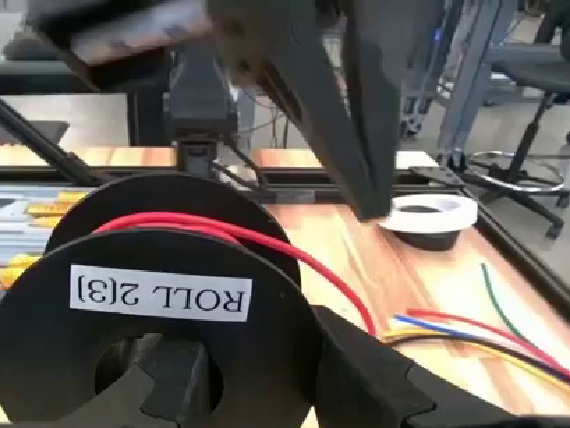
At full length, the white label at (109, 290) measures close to 3.3 cm.
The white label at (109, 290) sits 8.2 cm from the camera.
